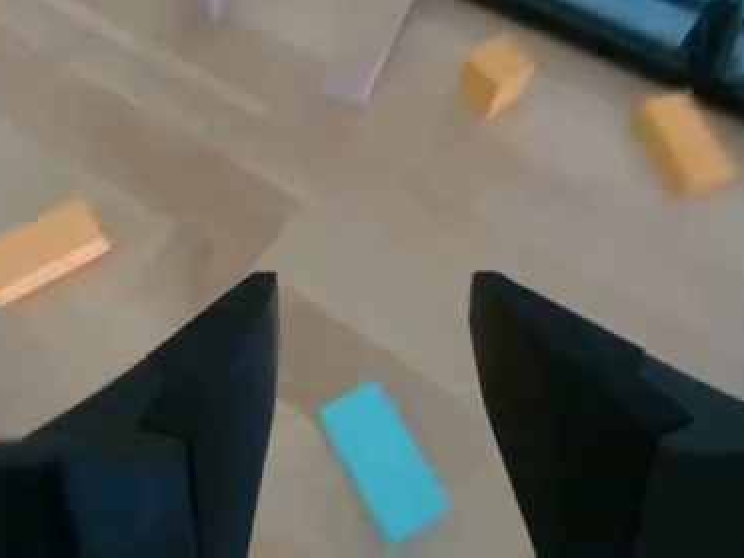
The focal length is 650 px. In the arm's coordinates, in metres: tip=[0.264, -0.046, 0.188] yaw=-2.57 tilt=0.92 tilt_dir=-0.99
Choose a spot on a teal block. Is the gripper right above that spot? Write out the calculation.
Teal block: at (383, 453)
Going straight down, the gripper lands at: (352, 489)
Gap right in the image ~ 0.014 m
Gap up in the image ~ 0.014 m
Image right, in the arm's axes = (cos(yaw), sin(yaw)) = (cos(-2.57), sin(-2.57)) = (-0.841, -0.541)
Image up, in the arm's axes = (-sin(yaw), cos(yaw)) = (0.541, -0.841)
Move = gap right * image right + gap up * image up = 0.014 * (-0.841, -0.541) + 0.014 * (0.541, -0.841) = (-0.004, -0.019) m
Goal = tip + move = (0.264, -0.046) + (-0.004, -0.019) = (0.260, -0.065) m
Length of the move = sqrt((-0.004)**2 + (-0.019)**2) = 0.019 m
Lined up (within 0.02 m)? 0.019 < 0.02, so yes
